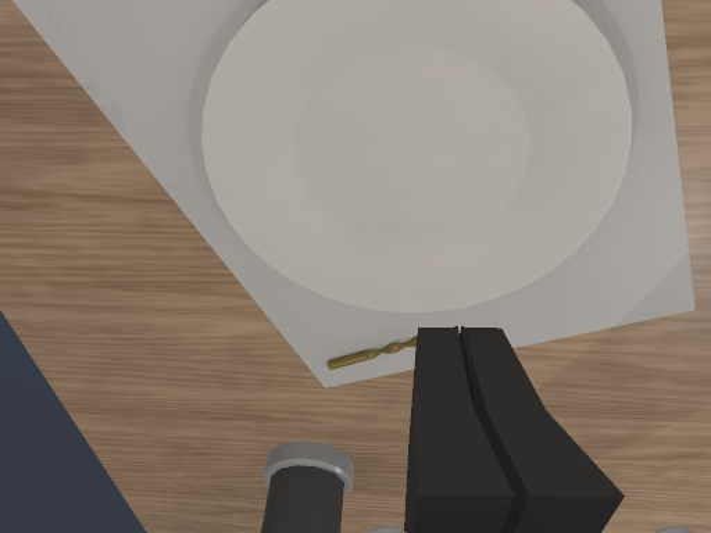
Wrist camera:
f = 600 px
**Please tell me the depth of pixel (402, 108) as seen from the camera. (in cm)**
~32.4 cm

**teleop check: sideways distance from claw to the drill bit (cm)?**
0.7 cm to the left

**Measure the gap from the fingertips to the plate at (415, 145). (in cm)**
~23.6 cm

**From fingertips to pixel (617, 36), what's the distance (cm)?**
~24.2 cm

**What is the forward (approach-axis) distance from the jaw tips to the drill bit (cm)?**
~22.5 cm

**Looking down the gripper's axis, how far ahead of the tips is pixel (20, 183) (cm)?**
~24.5 cm

